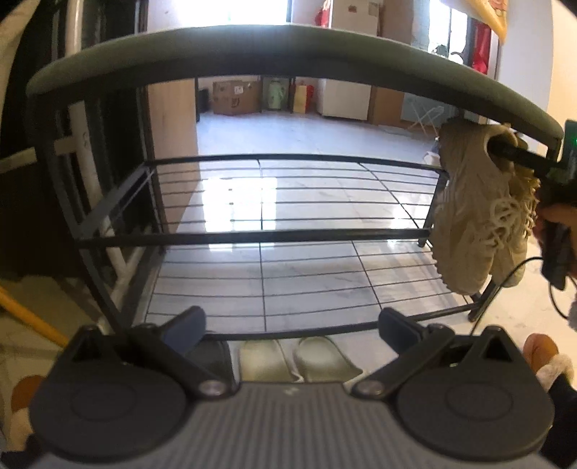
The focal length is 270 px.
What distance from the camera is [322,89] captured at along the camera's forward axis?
239.8 centimetres

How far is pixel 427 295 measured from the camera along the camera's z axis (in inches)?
22.80

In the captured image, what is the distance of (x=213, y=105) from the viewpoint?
2565mm

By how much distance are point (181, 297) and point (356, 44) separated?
544 mm

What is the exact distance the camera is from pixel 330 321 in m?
0.51

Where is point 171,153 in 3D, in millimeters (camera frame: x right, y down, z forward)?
(-342, -256, 681)

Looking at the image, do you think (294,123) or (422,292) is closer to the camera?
(422,292)

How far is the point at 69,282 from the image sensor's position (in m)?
0.54

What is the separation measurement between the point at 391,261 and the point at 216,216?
1.772 ft

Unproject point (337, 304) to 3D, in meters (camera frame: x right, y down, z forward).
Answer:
(0.099, 0.132, 0.549)

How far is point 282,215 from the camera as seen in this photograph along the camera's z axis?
0.85 metres

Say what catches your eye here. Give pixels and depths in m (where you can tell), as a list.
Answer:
- fluffy brown slipper [545, 355]
- dark slipper [209, 355]: 0.419 m
- black shoe rack [252, 236]: 0.310 m
- yellow pole [32, 318]

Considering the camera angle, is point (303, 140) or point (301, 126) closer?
point (303, 140)

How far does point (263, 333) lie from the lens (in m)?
0.44

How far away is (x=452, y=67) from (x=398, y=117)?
2.65 metres

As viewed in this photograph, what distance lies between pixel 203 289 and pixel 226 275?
67mm

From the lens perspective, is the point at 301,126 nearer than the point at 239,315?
No

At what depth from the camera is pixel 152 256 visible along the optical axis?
57.9 cm
